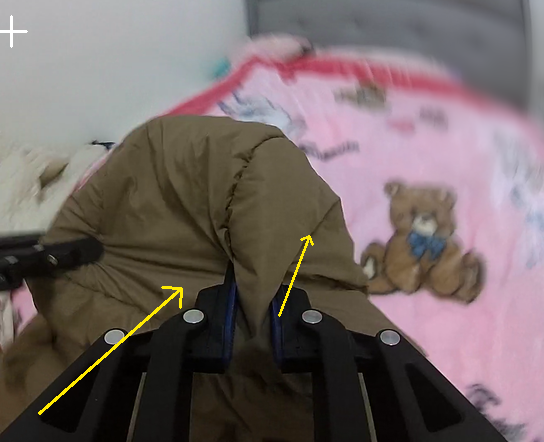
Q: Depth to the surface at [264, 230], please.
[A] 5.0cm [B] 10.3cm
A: B
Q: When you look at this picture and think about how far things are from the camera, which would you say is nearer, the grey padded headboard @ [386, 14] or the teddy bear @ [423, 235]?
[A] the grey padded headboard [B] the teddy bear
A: B
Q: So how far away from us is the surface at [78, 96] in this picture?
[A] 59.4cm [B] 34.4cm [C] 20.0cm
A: A
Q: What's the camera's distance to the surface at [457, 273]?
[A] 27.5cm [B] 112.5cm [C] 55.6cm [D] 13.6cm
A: A
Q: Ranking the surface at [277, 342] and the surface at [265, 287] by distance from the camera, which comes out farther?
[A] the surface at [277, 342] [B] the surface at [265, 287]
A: B
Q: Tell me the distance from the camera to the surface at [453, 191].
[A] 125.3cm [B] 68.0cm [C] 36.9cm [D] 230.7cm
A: C
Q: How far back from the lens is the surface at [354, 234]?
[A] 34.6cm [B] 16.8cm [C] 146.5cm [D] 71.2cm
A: A
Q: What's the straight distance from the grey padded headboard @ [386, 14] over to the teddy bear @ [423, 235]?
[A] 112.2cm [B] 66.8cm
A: A
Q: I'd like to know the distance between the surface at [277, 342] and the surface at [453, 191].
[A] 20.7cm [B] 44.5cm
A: B
